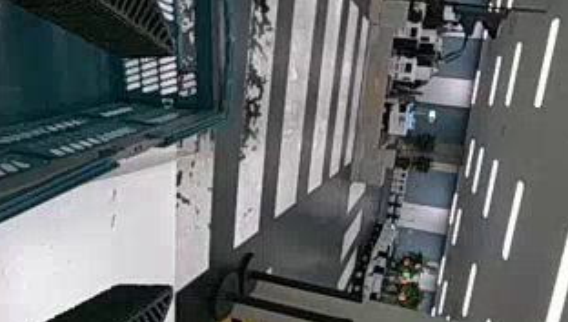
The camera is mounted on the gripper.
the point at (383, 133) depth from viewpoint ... 910.1 cm.
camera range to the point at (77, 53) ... 46.9 cm.
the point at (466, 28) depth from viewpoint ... 579.0 cm.
